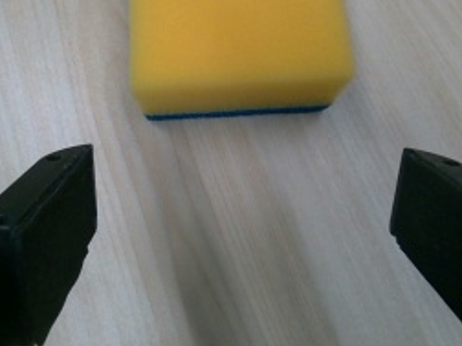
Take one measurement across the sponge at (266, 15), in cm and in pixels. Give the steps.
Real size ~ 6.8 cm
Edge pixels: (131, 18), (346, 14)
Size in the image = sqrt((346 - 131)**2 + (18 - 14)**2) = 215 px
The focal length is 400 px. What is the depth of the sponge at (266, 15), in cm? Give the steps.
Distance from the camera = focal length * real size / size in the image = 400 * 6.8 / 215 = 12.7 cm
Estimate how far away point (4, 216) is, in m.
0.07
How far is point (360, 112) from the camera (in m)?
0.15
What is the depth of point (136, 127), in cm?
15.3
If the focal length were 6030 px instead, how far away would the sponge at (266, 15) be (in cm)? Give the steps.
Distance from the camera = focal length * real size / size in the image = 6030 * 6.8 / 215 = 190.7 cm
